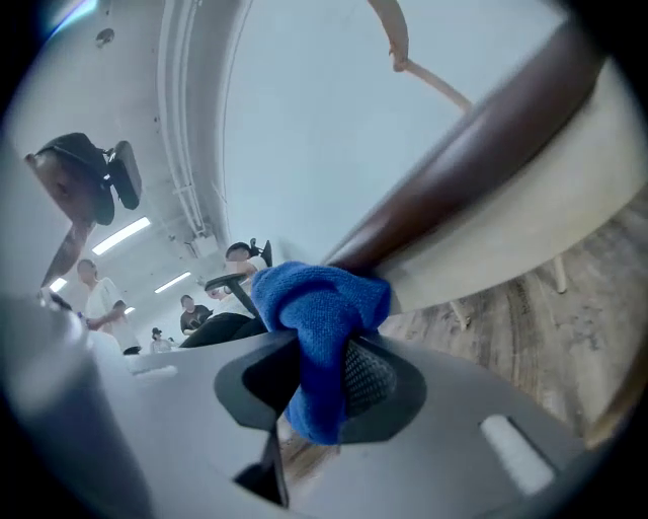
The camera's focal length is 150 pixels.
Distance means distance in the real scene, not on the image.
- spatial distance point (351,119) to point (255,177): 91.4 cm
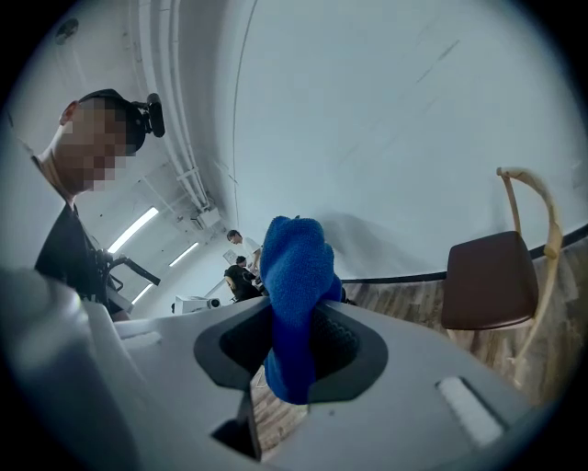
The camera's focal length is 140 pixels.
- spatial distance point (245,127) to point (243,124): 3.3 cm
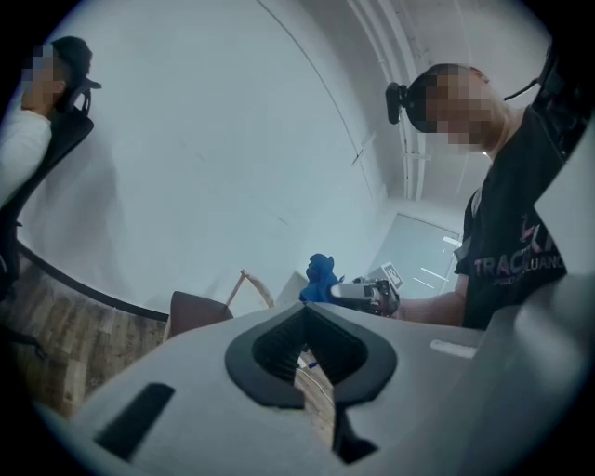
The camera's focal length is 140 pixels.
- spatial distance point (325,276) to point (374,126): 196.8 cm
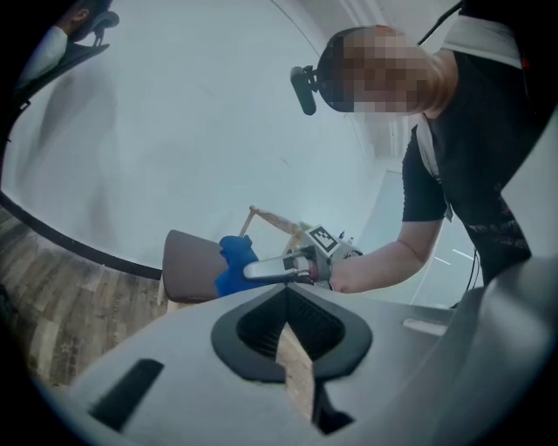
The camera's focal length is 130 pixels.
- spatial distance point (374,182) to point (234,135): 223.4 cm
